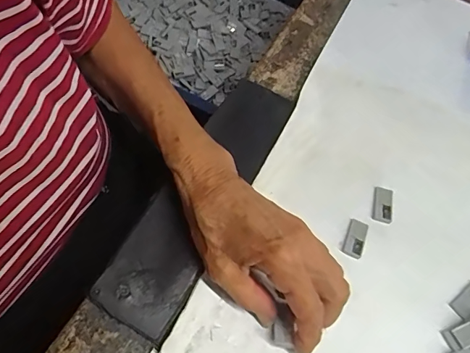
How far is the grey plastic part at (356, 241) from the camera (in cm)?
30.6
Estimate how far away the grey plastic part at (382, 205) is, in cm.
32.1
